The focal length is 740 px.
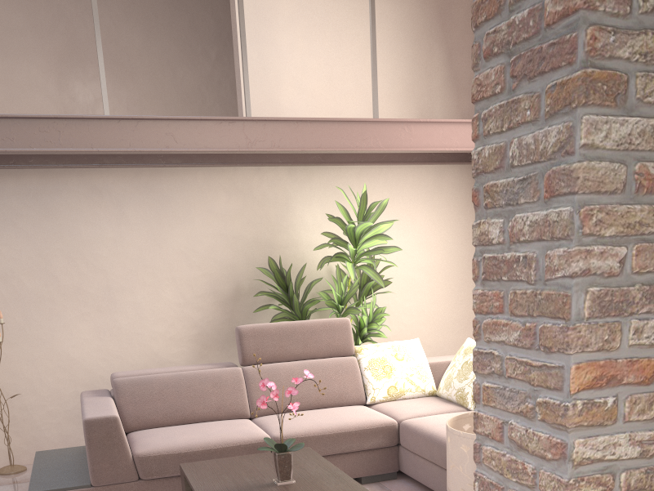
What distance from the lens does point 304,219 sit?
5905 millimetres

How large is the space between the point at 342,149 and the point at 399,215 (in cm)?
111

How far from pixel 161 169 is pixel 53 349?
1489mm

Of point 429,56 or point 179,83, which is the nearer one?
point 429,56

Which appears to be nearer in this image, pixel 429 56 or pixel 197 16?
pixel 429 56

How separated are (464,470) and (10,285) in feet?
13.5

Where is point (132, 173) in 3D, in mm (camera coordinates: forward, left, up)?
(5517, 1364, 479)

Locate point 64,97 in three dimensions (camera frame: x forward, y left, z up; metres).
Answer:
(7.14, 2.33, 1.26)

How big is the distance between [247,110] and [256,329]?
1.38 m

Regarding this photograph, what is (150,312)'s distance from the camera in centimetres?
551

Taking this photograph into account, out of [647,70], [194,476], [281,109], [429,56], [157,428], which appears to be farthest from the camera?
[429,56]

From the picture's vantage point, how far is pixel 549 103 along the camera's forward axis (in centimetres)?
156

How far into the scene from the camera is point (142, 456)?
12.6ft

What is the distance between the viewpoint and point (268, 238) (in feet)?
19.1

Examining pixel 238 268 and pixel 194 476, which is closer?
pixel 194 476

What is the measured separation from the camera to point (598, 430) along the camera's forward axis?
1491 mm

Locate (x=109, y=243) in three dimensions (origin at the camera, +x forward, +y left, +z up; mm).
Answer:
(5441, 1545, 2)

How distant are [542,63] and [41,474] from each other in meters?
3.56

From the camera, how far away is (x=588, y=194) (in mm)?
1487

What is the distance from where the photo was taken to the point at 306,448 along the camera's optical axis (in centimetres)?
384

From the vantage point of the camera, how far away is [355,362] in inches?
194

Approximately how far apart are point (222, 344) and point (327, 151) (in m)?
1.61

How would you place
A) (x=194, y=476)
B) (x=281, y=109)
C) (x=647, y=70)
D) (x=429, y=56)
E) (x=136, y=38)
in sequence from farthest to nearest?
1. (x=136, y=38)
2. (x=429, y=56)
3. (x=281, y=109)
4. (x=194, y=476)
5. (x=647, y=70)
